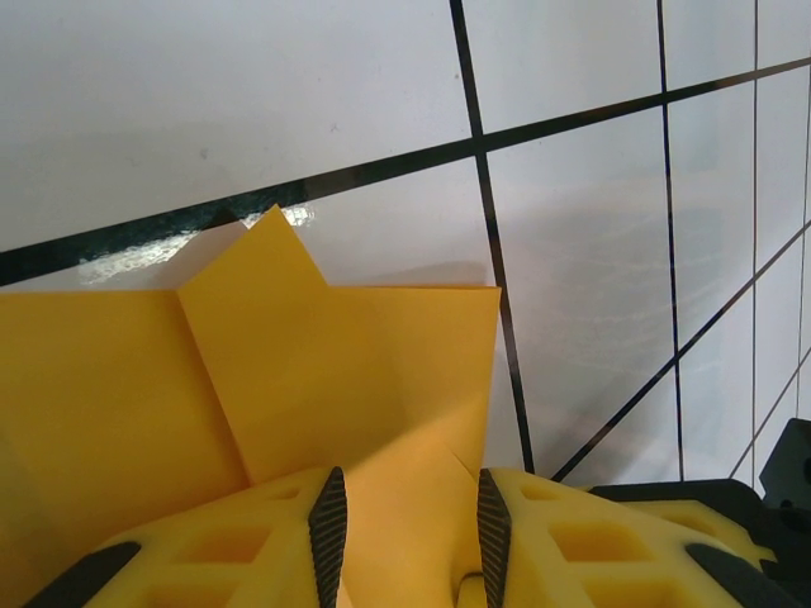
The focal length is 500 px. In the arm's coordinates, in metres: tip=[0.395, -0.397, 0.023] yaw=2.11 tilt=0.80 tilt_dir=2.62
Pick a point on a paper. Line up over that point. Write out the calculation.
Paper: pixel (318, 367)
Spot straight below the gripper: (373, 470)
Error right in the image: about -0.013 m
Error up in the image: about 0.024 m
Image right, in the arm's axes = (cos(yaw), sin(yaw)) = (cos(2.11), sin(2.11)) = (-0.513, 0.858)
Image up, in the arm's axes = (-sin(yaw), cos(yaw)) = (-0.858, -0.513)
Move = error right * image right + error up * image up = -0.013 * (-0.513, 0.858) + 0.024 * (-0.858, -0.513) = (-0.014, -0.023) m
New position = tip + move = (0.395, -0.397) + (-0.014, -0.023) = (0.381, -0.420) m
Length of the move = sqrt((-0.014)^2 + (-0.023)^2) = 0.027 m
Lined up to begin with (within 0.02 m)? 0.027 >= 0.02, so no
